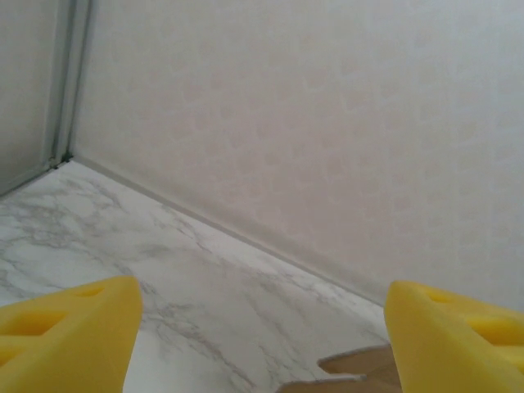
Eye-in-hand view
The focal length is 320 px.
In the wrist camera view, aligning the jaws with the brown cardboard paper box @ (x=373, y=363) takes a move of 6 centimeters to the right and 10 centimeters down.
The remaining forward travel before the fingers are even with the brown cardboard paper box is 4 centimeters.
